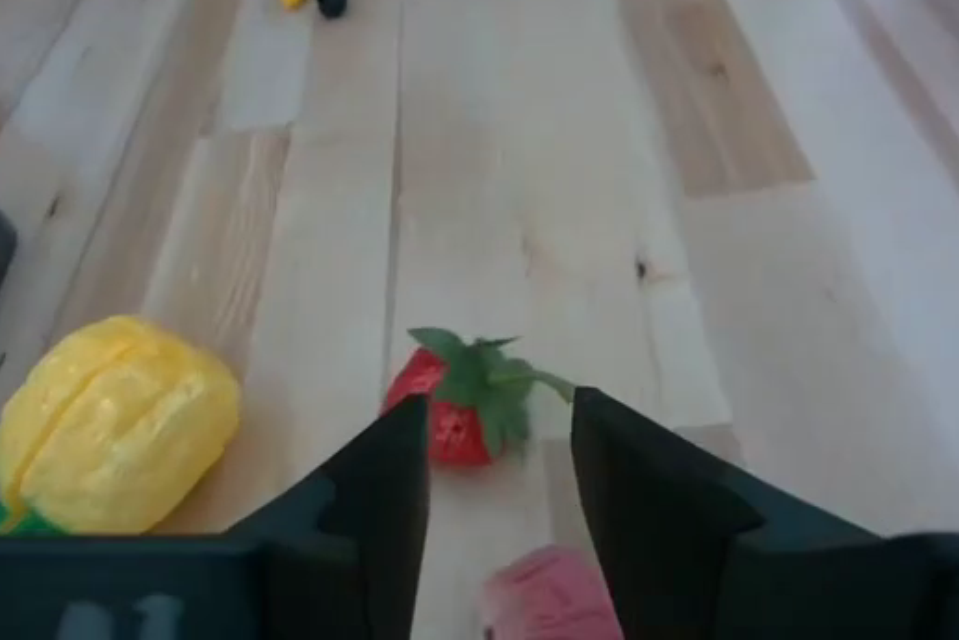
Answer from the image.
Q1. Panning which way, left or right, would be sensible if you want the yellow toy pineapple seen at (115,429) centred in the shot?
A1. left

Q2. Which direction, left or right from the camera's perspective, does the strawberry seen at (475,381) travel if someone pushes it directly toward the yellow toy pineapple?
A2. left

